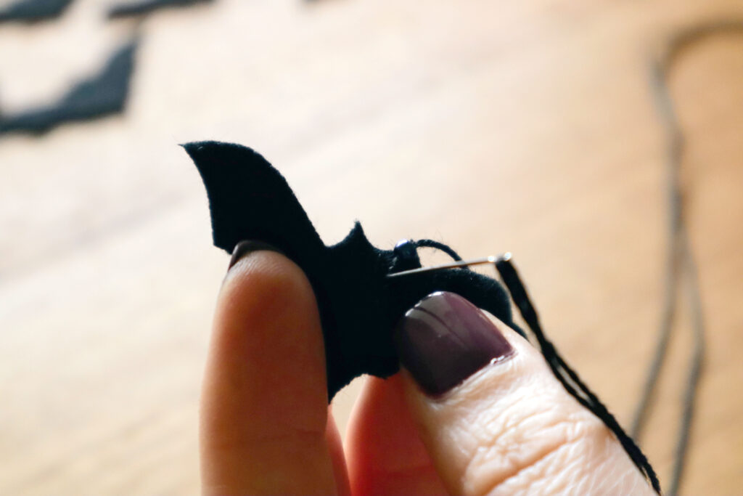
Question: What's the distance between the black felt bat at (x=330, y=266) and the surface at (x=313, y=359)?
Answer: Around 1.2 cm

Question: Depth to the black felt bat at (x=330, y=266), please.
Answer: Around 9.5 cm

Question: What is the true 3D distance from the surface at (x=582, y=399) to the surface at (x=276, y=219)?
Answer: Around 4.3 cm

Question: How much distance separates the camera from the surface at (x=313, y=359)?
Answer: Around 9.6 cm

